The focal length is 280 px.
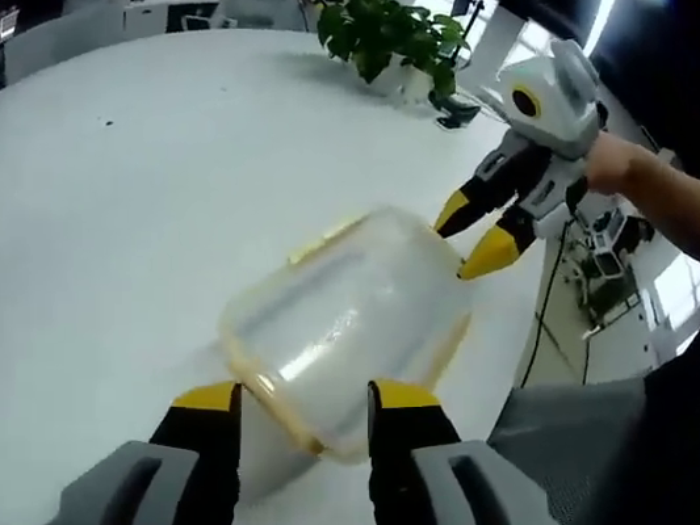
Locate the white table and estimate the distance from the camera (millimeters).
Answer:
[101,196], 189 millimeters

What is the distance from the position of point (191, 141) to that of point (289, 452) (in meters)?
0.338

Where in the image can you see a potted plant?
(392, 33)

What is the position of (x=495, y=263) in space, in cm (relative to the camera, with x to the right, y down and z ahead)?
(10.7, 0.1, 18.4)

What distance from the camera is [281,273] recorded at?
0.728 ft

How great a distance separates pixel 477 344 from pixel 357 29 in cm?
62.1

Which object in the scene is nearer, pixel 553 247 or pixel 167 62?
pixel 167 62

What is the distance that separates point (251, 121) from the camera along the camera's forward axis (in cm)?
33.8

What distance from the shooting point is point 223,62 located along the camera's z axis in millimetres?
447

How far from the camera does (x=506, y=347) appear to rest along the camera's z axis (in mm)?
289

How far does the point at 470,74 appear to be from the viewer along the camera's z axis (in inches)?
161.33

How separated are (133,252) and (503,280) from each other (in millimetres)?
440

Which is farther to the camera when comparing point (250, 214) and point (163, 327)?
point (250, 214)

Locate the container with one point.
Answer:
(346, 328)

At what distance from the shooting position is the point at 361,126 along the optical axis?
443mm

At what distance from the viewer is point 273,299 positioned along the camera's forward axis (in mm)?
202

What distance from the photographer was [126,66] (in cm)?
33.7

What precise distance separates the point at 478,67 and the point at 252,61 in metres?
5.466

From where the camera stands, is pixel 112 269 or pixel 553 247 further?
pixel 553 247

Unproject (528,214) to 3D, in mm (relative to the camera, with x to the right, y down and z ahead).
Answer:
(132, -33, 172)
